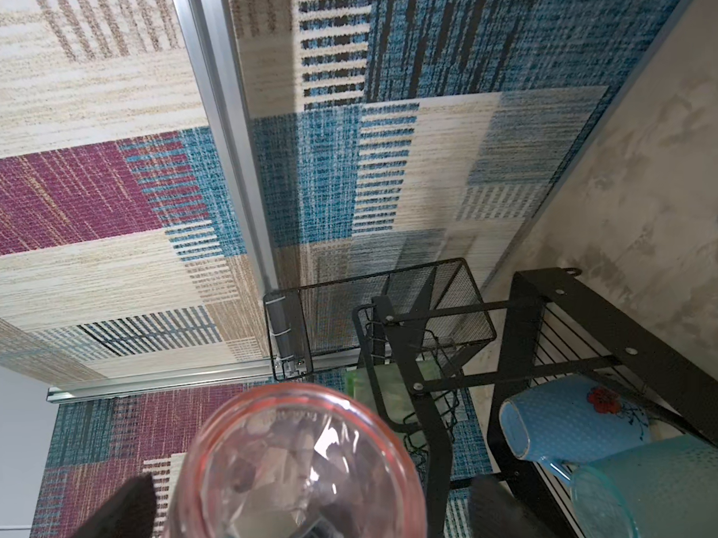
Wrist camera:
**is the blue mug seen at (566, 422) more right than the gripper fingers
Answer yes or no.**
Yes

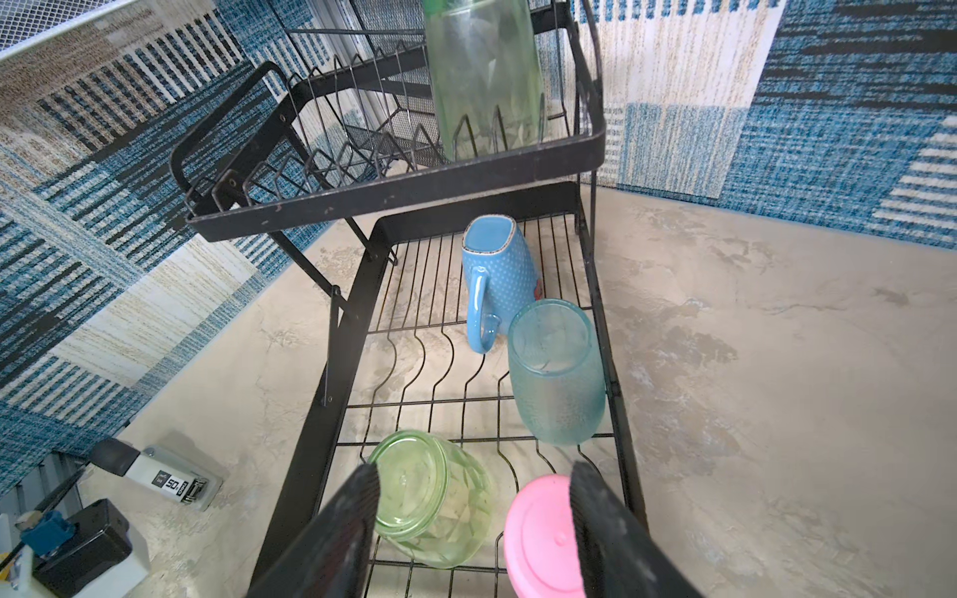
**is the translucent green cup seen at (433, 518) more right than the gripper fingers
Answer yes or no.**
No

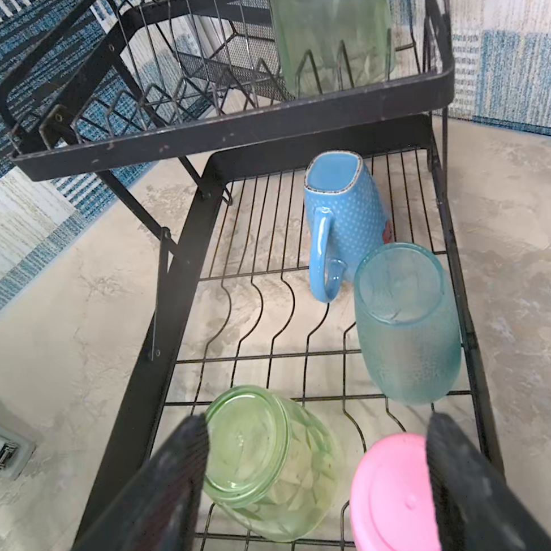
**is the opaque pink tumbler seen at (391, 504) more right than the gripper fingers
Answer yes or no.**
Yes

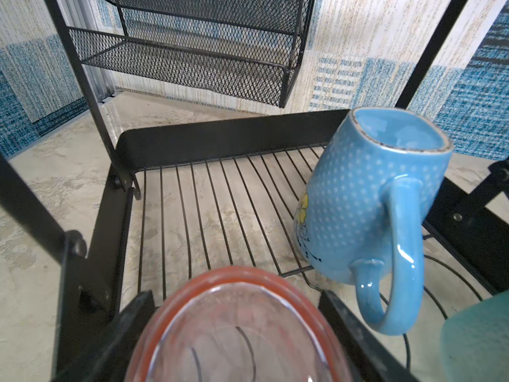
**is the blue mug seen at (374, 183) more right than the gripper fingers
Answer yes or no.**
Yes

